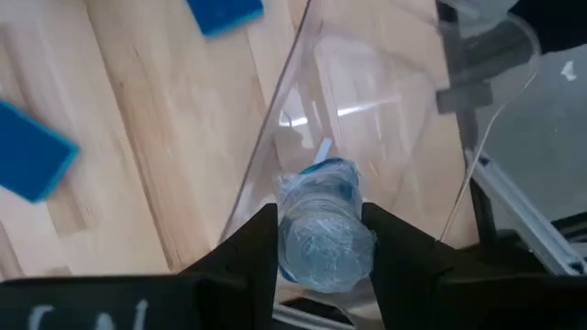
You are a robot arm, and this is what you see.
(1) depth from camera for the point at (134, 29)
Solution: 27.8 cm
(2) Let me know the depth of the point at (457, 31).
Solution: 31.0 cm
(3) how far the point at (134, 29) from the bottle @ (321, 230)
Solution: 29.1 cm
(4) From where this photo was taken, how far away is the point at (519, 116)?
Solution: 32.7 cm
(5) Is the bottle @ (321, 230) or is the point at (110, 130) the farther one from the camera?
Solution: the point at (110, 130)
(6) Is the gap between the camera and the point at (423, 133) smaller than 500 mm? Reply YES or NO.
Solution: YES
